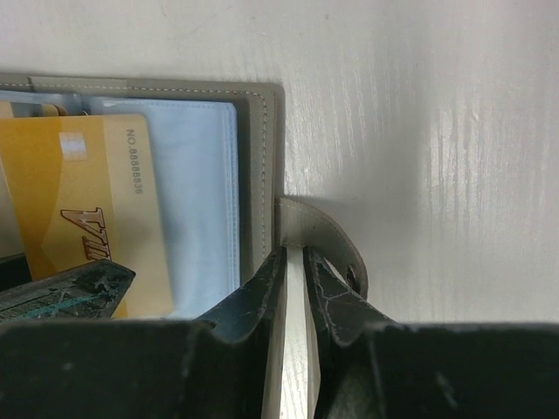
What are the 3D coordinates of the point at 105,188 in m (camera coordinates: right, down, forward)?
(-0.067, -0.008, 0.149)

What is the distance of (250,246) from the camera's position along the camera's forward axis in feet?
0.51

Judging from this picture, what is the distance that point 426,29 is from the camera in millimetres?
115

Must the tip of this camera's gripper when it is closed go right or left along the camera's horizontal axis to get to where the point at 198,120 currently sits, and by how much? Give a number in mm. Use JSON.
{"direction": "left", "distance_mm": 35}

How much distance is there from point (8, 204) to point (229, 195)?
98 mm

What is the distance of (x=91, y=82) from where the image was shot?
15.0 cm

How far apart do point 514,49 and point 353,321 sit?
97mm

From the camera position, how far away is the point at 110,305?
0.438 feet

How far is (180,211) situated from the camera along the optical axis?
6.01 inches

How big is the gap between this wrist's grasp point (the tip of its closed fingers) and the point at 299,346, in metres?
0.05

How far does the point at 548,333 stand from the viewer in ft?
0.10

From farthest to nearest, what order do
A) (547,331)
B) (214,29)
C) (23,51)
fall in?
1. (23,51)
2. (214,29)
3. (547,331)

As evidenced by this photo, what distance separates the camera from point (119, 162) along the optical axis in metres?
0.15

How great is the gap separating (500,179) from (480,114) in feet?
0.07

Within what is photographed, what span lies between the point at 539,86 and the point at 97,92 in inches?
6.11

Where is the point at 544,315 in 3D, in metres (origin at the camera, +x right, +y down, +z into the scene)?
(0.098, 0.039, 0.134)

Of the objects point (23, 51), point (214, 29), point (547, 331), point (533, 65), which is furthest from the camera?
point (23, 51)

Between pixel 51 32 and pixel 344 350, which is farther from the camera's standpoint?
pixel 51 32

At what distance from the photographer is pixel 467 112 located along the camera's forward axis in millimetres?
119

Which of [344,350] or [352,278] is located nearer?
[344,350]

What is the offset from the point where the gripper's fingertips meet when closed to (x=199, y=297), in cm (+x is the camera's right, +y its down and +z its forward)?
(-4.0, 2.1, 1.6)

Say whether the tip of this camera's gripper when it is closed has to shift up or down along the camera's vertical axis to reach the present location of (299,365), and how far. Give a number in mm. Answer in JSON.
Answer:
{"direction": "down", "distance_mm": 53}

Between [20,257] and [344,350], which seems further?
[20,257]

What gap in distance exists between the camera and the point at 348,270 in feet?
0.48

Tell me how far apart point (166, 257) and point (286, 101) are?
8.0 centimetres

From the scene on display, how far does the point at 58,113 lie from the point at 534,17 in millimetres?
166

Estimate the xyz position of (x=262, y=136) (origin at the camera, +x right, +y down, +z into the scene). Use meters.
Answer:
(-0.006, -0.027, 0.139)
